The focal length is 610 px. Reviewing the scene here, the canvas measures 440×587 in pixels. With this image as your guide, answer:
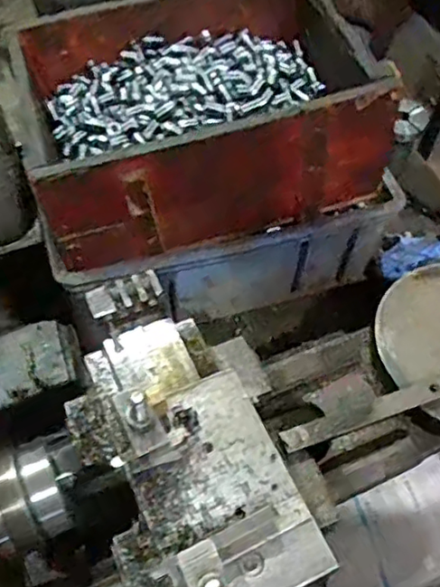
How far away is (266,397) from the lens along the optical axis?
0.597 m

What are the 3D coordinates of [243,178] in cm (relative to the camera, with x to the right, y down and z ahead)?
(2.4, -11.8, 64.3)

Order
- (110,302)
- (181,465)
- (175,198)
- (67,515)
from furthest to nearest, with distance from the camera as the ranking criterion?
(175,198) → (110,302) → (181,465) → (67,515)

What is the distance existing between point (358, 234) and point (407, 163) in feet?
0.693

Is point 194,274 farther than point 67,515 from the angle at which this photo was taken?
Yes

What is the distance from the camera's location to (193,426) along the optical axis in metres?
0.481

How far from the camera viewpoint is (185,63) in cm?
69.4

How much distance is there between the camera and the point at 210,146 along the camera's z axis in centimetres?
59.9

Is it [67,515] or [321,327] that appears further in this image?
[321,327]

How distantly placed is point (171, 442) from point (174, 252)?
29.6 centimetres

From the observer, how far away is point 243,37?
2.377 ft

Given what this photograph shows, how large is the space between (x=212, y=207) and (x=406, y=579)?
44.3cm

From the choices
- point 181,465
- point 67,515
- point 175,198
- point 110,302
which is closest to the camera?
point 67,515

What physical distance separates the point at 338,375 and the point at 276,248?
180 mm

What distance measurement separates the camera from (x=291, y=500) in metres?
0.450

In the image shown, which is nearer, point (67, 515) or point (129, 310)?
point (67, 515)

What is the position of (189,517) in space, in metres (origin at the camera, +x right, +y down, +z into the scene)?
(-0.023, 0.165, 0.442)

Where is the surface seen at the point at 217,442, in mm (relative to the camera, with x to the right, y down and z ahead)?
(-2, 117, 475)

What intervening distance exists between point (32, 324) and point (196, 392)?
0.648m

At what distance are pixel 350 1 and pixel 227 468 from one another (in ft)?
8.289

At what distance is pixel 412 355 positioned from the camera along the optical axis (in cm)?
59.1

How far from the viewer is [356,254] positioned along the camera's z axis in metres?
0.762

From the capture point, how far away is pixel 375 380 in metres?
0.610
